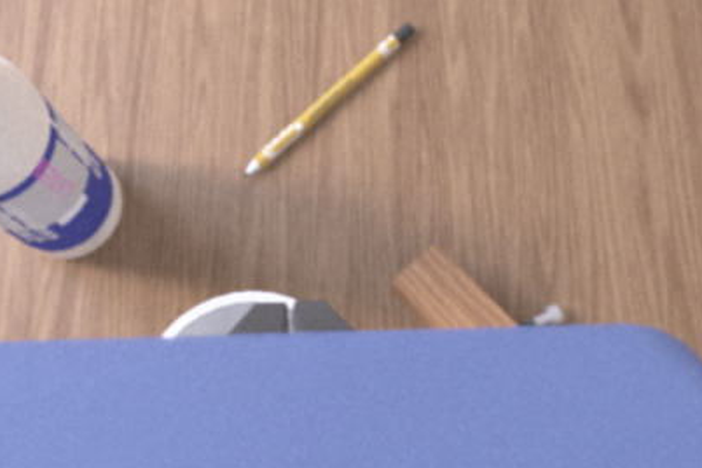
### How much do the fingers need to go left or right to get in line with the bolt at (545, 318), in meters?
Right 0.120 m

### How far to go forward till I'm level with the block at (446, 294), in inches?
9.9 in

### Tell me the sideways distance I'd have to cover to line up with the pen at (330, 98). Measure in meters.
Right 0.024 m

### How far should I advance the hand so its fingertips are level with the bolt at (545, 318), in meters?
0.258 m

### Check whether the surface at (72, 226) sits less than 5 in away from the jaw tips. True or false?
False

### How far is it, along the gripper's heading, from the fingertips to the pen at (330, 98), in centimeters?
32.7 cm

